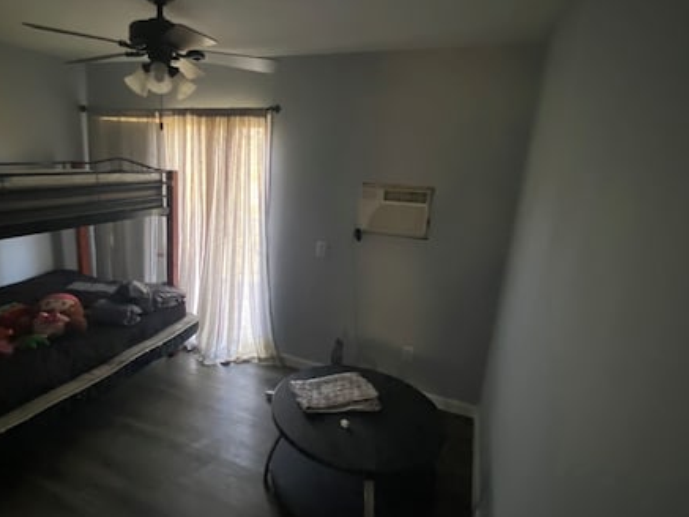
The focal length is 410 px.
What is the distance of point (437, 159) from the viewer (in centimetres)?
292

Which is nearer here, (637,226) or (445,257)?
(637,226)

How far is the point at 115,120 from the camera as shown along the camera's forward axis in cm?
346

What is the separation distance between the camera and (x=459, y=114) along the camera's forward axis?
9.24 ft

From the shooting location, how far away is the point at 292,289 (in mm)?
3450

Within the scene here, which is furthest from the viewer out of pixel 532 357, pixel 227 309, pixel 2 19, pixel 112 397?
pixel 227 309

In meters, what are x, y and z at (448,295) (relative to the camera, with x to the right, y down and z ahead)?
(0.72, 0.27, 3.07)

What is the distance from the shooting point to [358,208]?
313 centimetres

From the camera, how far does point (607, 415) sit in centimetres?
92

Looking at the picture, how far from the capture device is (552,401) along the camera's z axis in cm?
128

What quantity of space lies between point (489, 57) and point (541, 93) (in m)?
0.43

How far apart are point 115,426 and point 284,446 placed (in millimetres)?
1127

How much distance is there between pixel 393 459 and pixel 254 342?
1.91m

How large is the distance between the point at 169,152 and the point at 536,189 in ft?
9.20

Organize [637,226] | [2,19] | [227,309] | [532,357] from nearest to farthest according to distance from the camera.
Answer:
[637,226] → [532,357] → [2,19] → [227,309]

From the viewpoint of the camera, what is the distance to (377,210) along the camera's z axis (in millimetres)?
3077

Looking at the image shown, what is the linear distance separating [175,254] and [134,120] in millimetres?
1267

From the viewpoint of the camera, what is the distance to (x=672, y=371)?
75 centimetres

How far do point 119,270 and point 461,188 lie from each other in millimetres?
3161

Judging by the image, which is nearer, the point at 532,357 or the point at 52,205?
the point at 532,357

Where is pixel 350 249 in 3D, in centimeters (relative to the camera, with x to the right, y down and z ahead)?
(3, -7, 323)

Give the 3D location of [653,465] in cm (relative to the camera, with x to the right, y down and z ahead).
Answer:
(49, 34, 74)

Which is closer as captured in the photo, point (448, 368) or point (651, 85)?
point (651, 85)
